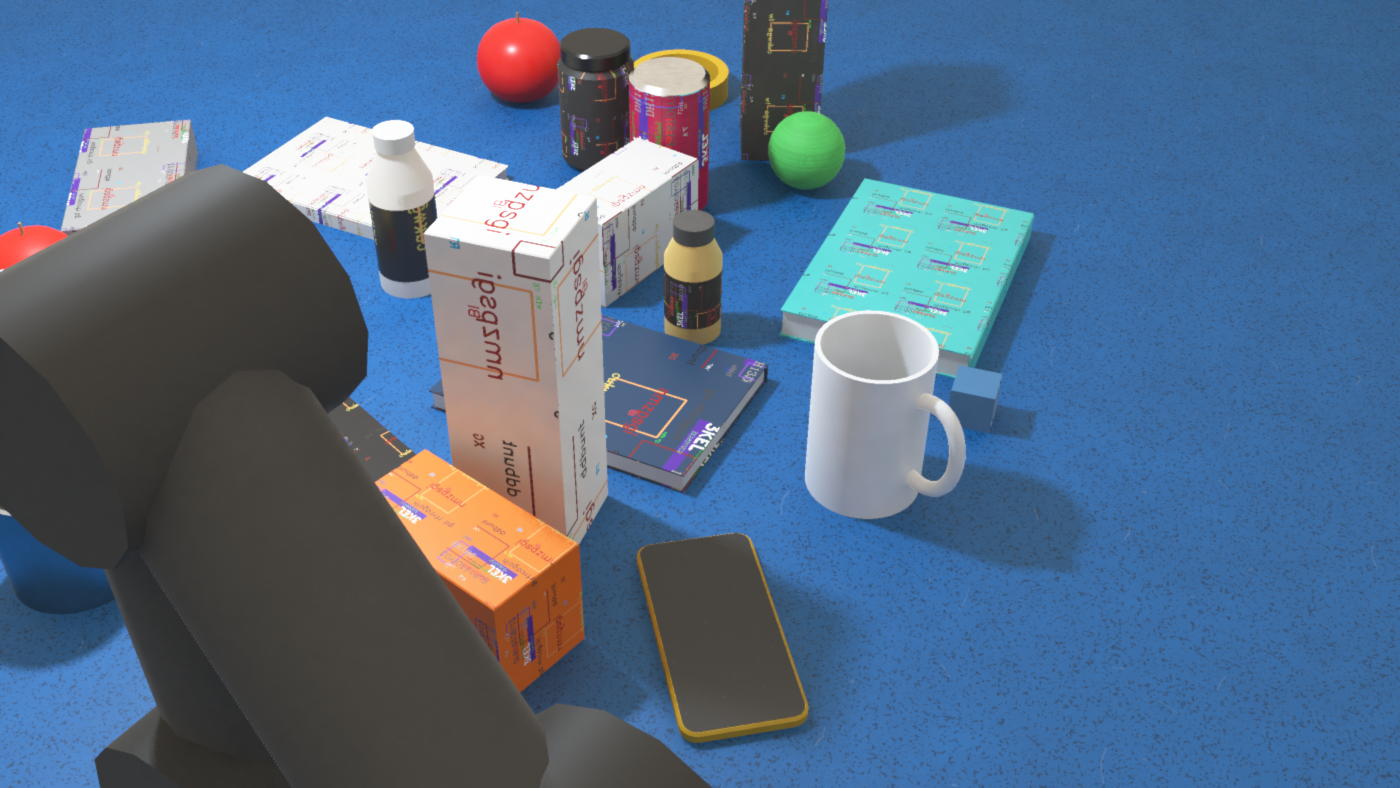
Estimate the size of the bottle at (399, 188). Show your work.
Physical size ≈ 13.8 cm
Edge pixels: (391, 121), (414, 297)
Size in pixels = √((414 − 391)² + (297 − 121)²) = 177 px
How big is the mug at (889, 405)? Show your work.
Physical size ≈ 13.0 cm
Edge pixels: (881, 517), (896, 314)
Size in pixels = √((896 − 881)² + (517 − 314)²) = 204 px
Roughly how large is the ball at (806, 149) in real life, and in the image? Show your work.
Physical size ≈ 6.5 cm
Edge pixels: (779, 177), (833, 123)
Size in pixels = √((833 − 779)² + (177 − 123)²) = 76 px
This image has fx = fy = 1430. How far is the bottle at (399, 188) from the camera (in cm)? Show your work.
Depth = focal length × physical size / size in pixels = 1430 × 13.8 / 177 = 111.5 cm
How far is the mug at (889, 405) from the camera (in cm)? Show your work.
Depth = focal length × physical size / size in pixels = 1430 × 13.0 / 204 = 91.1 cm
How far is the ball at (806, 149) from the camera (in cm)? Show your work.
Depth = focal length × physical size / size in pixels = 1430 × 6.5 / 76 = 122.3 cm
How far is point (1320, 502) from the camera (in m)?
0.944
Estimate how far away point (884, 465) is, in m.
0.899
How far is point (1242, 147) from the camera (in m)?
1.326
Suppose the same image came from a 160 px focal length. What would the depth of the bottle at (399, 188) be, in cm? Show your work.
Depth = focal length × physical size / size in pixels = 160 × 13.8 / 177 = 12.5 cm
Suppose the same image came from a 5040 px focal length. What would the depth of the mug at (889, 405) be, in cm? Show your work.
Depth = focal length × physical size / size in pixels = 5040 × 13.0 / 204 = 321.2 cm
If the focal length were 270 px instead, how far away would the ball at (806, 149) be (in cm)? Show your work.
Depth = focal length × physical size / size in pixels = 270 × 6.5 / 76 = 23.1 cm
